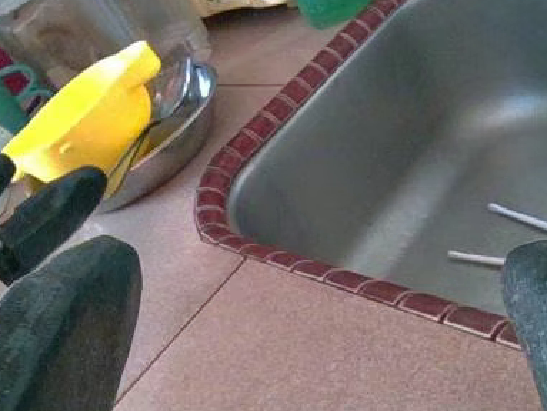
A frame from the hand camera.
Prompt: If I'm looking through this camera, how far away is the yellow bowl seen at <89, 112>? Spell it out.
Response: Fourteen inches

Prompt: How far away from the viewer does the spot at <356, 26> sit? Spell it out.
Response: Seventeen inches

Prompt: I want to know how far the spot at <229, 184> is from the camera. Spell it out.
Response: Fourteen inches

Prompt: Find the depth of the spot at <377, 269>. Spell it out.
Response: Seventeen inches

Prompt: The spot at <313, 210> — depth? Spell it out.
Response: Sixteen inches

Prompt: Distance, the spot at <304, 194> to the yellow bowl seen at <89, 112>? Spell it out.
Response: Six inches

Prompt: The spot at <473, 253> — depth? Spell it out.
Response: Sixteen inches

